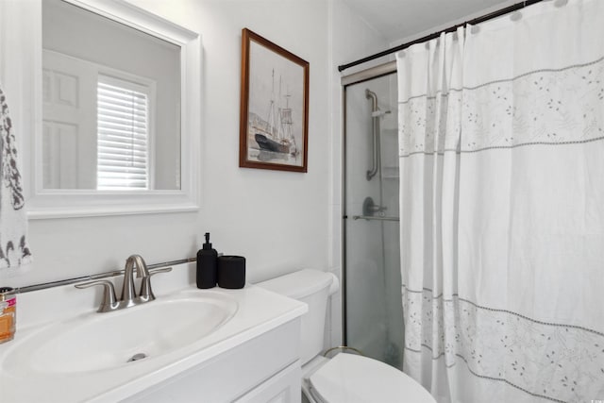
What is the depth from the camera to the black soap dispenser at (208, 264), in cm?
100.0
